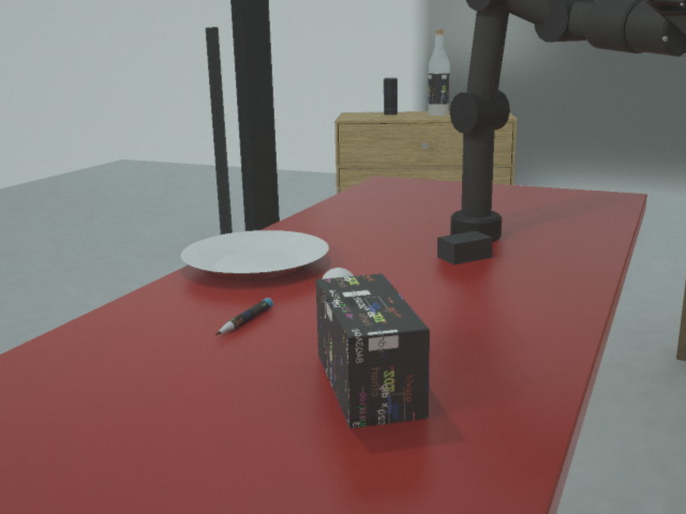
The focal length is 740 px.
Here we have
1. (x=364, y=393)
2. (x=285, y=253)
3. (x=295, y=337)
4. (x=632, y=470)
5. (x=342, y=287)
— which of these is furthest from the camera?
(x=632, y=470)

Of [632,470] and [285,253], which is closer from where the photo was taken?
[285,253]

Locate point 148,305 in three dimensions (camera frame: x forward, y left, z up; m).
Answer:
(0.827, 0.218, -0.055)

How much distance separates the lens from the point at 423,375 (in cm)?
56.2

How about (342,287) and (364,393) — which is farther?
(342,287)

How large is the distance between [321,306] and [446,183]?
0.832 m

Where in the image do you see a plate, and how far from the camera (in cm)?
[254, 254], 99.3 cm

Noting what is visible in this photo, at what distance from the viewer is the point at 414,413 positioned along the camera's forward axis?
57.0 cm

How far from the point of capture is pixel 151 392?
2.057 ft

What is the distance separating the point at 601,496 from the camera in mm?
1815

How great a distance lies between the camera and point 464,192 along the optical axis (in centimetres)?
103.2

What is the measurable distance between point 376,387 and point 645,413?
189.1cm

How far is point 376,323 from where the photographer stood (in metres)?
0.563

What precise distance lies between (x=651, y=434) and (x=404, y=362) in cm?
178.7

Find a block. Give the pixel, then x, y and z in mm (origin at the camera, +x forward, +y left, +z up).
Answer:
(464, 247), at (943, -156, 12)

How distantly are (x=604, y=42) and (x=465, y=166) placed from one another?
251mm

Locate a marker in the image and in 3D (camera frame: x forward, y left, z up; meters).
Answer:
(247, 316), at (0.766, 0.100, -0.062)

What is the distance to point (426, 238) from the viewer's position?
1065mm

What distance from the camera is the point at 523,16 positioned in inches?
36.77

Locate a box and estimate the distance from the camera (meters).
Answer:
[373,350], 0.547 meters

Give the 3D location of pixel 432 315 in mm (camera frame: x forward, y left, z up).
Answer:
(780, -95, -62)
